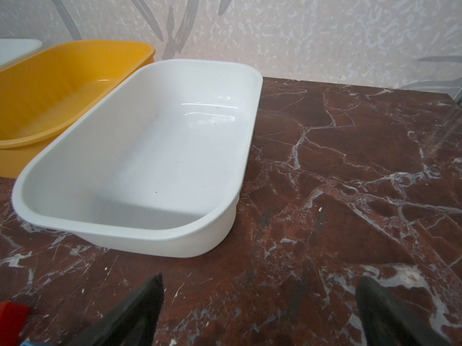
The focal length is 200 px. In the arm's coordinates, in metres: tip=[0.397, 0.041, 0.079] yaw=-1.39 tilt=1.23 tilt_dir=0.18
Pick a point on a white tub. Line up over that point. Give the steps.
White tub: at (134, 182)
Where the gripper would land: (253, 316)
Offset right in the image ≈ -0.131 m
Offset up in the image ≈ 0.116 m
Image right, in the arm's axes = (cos(yaw), sin(yaw)) = (cos(-1.39), sin(-1.39)) = (0.180, -0.984)
Image up, in the arm's axes = (-sin(yaw), cos(yaw)) = (0.984, 0.180)
Move = offset right × image right + offset up × image up = -0.131 × (0.180, -0.984) + 0.116 × (0.984, 0.180) = (0.091, 0.150) m
Goal = tip + move = (0.397, 0.041) + (0.091, 0.150) = (0.488, 0.191) m
Length of the move = √(0.091² + 0.150²) = 0.175 m
Lined up already (within 0.02 m)? 0.175 ≥ 0.02, so no
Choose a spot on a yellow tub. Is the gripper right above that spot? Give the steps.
Yellow tub: at (43, 91)
Where the gripper would land: (253, 316)
Offset right in the image ≈ -0.310 m
Offset up in the image ≈ 0.255 m
Image right, in the arm's axes = (cos(yaw), sin(yaw)) = (cos(-1.39), sin(-1.39)) = (0.180, -0.984)
Image up, in the arm's axes = (-sin(yaw), cos(yaw)) = (0.984, 0.180)
Move = offset right × image right + offset up × image up = -0.310 × (0.180, -0.984) + 0.255 × (0.984, 0.180) = (0.195, 0.351) m
Goal = tip + move = (0.397, 0.041) + (0.195, 0.351) = (0.592, 0.392) m
Length of the move = √(0.195² + 0.351²) = 0.402 m
Lined up (within 0.02 m)? 0.402 ≥ 0.02, so no
